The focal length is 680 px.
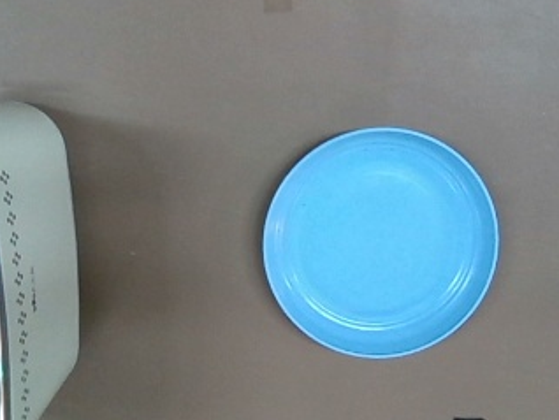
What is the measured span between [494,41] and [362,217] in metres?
0.186

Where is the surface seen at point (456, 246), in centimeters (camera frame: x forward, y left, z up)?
(58.4, -15.2, -3.1)

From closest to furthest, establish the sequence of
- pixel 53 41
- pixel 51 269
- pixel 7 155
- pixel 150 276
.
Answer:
pixel 7 155 < pixel 51 269 < pixel 53 41 < pixel 150 276

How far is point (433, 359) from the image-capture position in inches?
24.26

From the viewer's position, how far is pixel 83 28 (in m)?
0.555

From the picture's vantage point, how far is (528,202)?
0.590 metres

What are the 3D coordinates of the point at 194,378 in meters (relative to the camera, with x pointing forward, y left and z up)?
(0.616, 0.075, -0.149)

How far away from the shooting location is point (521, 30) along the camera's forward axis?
1.843 feet

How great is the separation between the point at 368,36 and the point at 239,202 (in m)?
0.178

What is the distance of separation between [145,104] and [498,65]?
300 mm

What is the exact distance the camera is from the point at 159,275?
59.7 centimetres

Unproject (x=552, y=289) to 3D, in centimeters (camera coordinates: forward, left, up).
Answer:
(60.6, -24.5, -7.0)

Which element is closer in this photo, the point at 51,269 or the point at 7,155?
the point at 7,155

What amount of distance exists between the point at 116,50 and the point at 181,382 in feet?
0.966

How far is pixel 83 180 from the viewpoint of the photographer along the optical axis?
0.580 m

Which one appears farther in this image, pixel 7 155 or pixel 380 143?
pixel 380 143

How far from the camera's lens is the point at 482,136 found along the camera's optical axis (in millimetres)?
578

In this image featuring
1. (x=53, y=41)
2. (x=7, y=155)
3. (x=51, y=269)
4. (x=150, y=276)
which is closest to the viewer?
(x=7, y=155)

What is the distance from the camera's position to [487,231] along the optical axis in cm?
57.5

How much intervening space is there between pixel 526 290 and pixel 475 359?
0.253ft

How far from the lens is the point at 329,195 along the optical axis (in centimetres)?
57.8

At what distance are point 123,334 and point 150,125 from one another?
0.185 meters

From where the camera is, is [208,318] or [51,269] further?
[208,318]
